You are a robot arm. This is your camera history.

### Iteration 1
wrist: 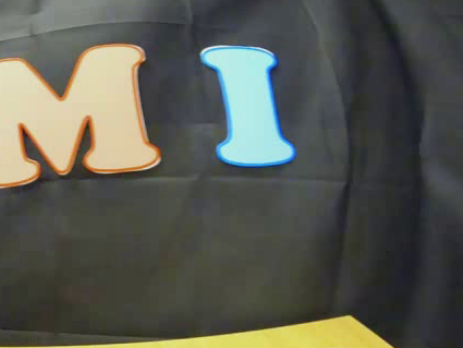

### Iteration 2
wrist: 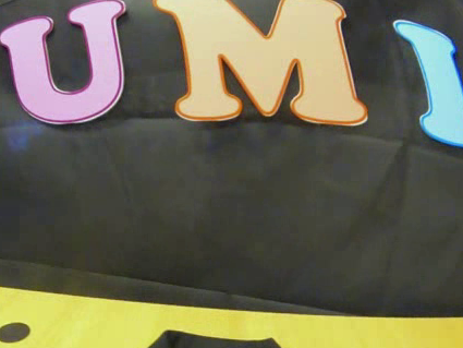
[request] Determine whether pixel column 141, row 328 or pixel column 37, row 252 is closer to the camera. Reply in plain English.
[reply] Pixel column 141, row 328, by the look of it.
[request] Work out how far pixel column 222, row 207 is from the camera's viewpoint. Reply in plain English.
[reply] The camera is 70.6 cm from pixel column 222, row 207.
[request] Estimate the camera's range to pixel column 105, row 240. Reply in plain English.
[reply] About 72.1 cm from the camera.
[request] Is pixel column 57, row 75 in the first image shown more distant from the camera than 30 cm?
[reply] Yes
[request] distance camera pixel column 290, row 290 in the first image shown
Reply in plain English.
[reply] I'd estimate 76.7 cm.
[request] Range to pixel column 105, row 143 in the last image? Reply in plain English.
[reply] Close to 70.8 cm.
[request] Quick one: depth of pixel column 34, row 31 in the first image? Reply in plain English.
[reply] Estimated at 69.1 cm.
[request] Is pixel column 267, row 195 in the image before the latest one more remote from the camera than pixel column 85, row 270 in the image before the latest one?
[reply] Yes
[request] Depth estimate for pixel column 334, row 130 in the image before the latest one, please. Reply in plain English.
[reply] It's roughly 82.9 cm from the lens.
